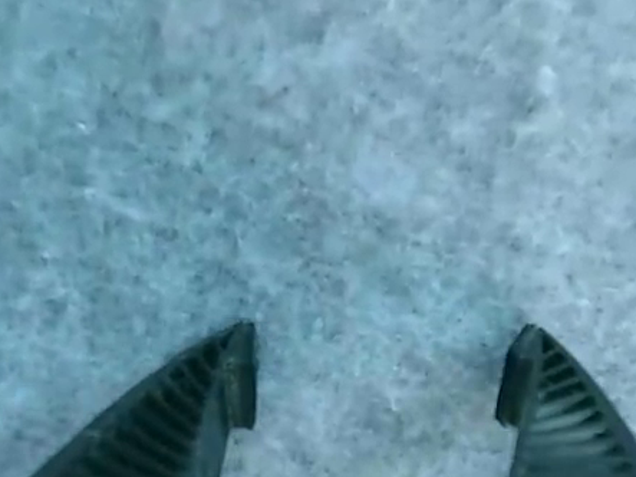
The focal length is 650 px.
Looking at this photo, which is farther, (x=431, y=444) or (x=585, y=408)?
(x=431, y=444)

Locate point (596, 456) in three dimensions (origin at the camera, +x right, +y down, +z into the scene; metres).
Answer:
(0.037, 0.029, 0.089)

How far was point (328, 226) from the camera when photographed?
116 mm

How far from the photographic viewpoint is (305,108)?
4.43 inches

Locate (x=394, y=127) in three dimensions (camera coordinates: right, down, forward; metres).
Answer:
(0.014, -0.020, 0.115)

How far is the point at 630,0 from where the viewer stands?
0.388 ft

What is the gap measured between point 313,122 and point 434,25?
0.03 m

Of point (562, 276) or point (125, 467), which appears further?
point (562, 276)

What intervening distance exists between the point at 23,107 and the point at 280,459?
0.08 meters

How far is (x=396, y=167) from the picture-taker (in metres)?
0.12

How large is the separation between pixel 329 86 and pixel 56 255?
55mm

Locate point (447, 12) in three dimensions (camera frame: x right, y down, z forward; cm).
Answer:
(2.3, -4.0, 11.4)

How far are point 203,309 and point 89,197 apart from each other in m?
0.03

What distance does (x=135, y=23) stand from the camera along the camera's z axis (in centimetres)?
10.8

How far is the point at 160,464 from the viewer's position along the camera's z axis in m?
0.09

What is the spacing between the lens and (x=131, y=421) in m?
0.09

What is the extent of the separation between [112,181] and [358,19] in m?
0.05

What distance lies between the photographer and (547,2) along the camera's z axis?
0.12m

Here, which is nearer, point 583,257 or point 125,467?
point 125,467

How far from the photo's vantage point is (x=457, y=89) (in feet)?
0.38

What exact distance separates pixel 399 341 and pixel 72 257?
2.36 inches
